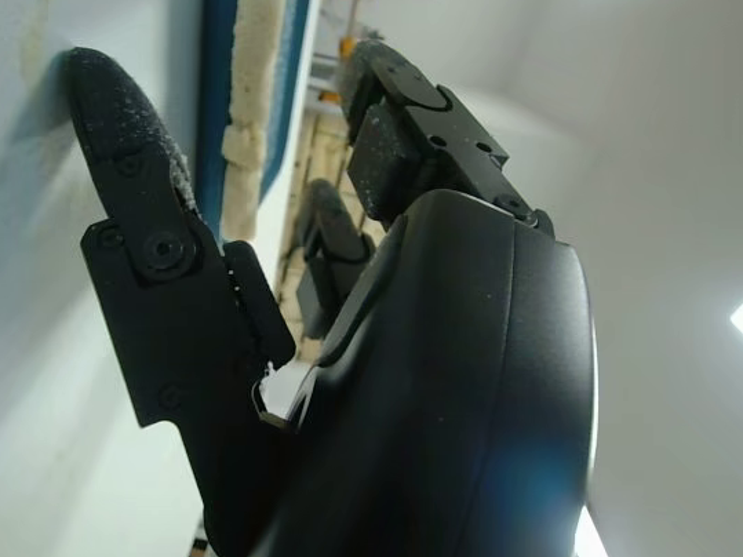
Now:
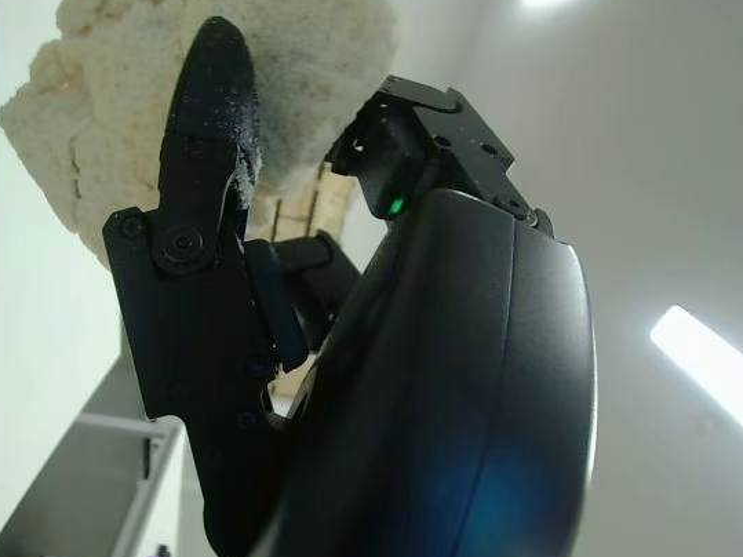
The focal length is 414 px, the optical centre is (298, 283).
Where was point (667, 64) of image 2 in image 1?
out of view
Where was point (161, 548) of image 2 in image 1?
hidden
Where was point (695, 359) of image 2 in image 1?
out of view
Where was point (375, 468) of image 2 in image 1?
on the gripper
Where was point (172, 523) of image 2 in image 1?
hidden
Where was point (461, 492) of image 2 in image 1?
on the gripper
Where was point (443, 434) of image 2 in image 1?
on the gripper
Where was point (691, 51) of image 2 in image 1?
out of view
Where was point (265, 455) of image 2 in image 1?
on the gripper
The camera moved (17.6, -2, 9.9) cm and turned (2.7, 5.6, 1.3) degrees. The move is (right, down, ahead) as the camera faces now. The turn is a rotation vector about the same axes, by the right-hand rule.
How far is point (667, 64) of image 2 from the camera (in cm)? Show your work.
In image 1: out of view, so can't triangulate
Estimated depth ≈ 218.4 cm
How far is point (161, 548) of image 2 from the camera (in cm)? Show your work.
In image 1: hidden, so can't triangulate
Estimated depth ≈ 144.0 cm
